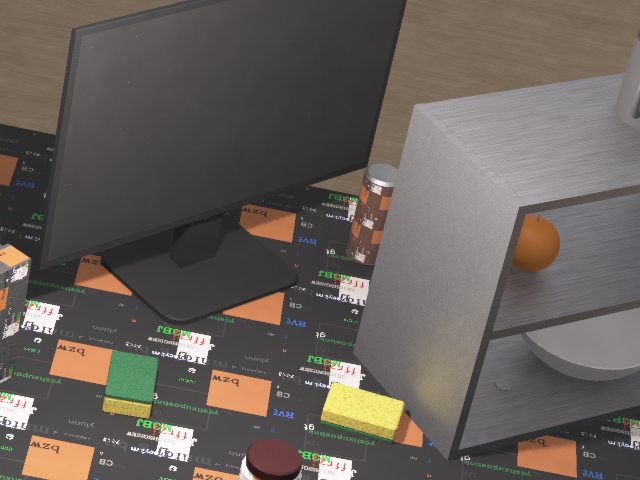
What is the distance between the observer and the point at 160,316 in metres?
3.046

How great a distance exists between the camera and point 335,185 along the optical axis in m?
4.646

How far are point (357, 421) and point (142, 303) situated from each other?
13.28 inches

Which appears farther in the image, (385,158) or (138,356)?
(385,158)

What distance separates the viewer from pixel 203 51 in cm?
291.1

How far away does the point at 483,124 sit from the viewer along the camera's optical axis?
2.855m

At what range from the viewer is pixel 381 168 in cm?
318.6

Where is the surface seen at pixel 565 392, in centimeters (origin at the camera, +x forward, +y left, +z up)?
(306.0, -30.9, -19.2)

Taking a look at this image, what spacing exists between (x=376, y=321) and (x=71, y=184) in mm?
420

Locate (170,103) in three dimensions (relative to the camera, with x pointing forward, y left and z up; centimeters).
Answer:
(292.2, 18.0, 16.4)

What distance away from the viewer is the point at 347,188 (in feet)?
15.240

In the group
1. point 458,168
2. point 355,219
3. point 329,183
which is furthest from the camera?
point 329,183

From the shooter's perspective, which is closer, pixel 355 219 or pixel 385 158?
pixel 355 219

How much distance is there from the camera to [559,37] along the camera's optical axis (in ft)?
17.451

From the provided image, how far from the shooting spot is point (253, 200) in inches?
123.54

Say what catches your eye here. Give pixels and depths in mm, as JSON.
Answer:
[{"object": "sponge", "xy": [362, 413], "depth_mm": 2925}]

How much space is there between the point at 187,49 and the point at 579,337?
66.5cm

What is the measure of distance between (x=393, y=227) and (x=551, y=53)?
237.8 centimetres
